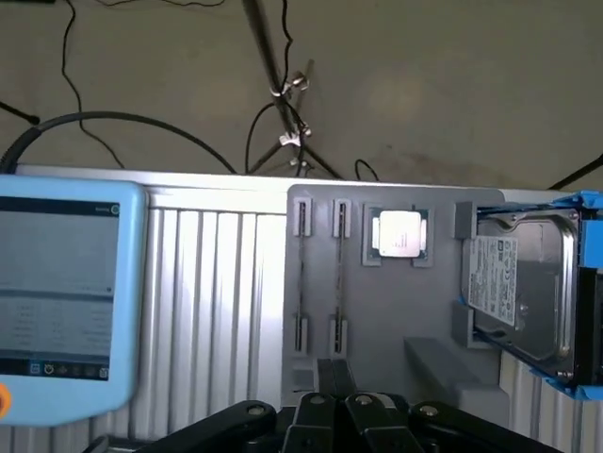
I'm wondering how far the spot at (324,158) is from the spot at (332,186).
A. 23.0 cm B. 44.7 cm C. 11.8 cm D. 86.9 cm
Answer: D.
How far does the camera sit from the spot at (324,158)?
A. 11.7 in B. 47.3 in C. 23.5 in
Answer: B.
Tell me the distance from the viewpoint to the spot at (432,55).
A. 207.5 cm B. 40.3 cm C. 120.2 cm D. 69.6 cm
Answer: C.
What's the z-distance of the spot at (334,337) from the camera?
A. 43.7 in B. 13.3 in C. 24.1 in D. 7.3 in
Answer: B.
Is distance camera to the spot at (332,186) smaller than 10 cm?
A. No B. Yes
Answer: A.
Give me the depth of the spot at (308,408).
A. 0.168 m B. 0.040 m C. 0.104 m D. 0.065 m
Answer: C.
